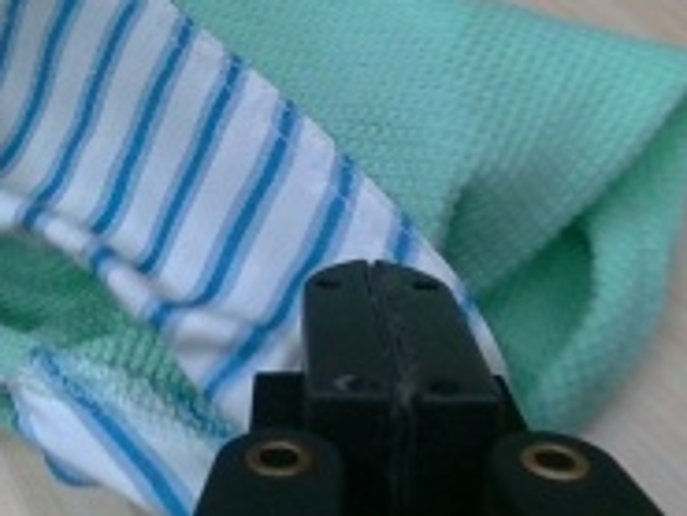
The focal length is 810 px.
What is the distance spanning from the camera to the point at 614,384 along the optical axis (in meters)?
0.154

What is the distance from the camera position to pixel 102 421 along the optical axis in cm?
12.4

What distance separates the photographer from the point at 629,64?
0.125m

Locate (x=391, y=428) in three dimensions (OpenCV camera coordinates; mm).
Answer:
(4, 16, 74)

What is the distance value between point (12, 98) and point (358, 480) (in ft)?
0.398

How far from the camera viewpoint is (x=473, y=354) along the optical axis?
0.081m

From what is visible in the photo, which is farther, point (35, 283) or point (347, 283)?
point (35, 283)

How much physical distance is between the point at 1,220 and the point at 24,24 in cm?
4.4

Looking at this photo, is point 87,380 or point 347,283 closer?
point 347,283

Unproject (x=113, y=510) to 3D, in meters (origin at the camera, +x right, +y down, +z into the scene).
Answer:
(-0.043, 0.047, 0.146)

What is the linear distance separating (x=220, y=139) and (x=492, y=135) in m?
0.047

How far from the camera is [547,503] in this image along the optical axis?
65 mm

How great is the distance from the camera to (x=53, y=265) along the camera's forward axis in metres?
0.148

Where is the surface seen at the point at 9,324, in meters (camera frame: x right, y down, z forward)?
(-0.064, 0.013, 0.149)

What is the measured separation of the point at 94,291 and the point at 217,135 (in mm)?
37

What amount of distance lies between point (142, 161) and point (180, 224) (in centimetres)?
1.7

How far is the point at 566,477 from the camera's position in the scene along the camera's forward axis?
0.068 meters

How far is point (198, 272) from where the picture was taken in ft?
0.441

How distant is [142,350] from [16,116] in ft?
0.194

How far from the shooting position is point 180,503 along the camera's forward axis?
111 millimetres
